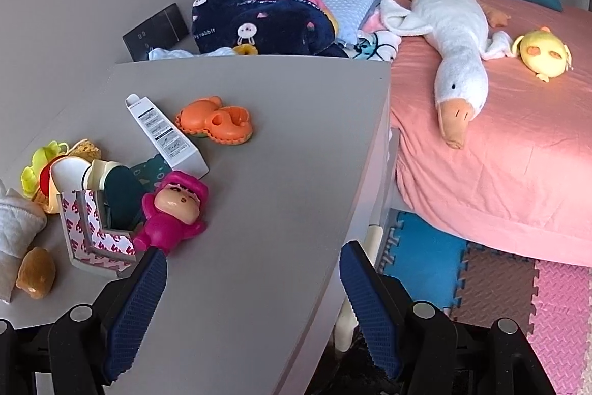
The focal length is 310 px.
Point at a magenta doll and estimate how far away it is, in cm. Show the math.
Location: (172, 210)
Opposite edges: (142, 207), (198, 219)
Apparent size = √((198 − 142)² + (219 − 207)²) = 57 px
Actual size ≈ 4.0 cm
Depth = focal length × actual size ÷ apparent size = 310 × 4.0 ÷ 57 = 21.8 cm
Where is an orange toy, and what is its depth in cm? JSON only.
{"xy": [226, 125], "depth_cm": 26.3}
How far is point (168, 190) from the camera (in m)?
0.207
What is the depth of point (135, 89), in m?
0.426
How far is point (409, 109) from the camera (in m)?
0.661
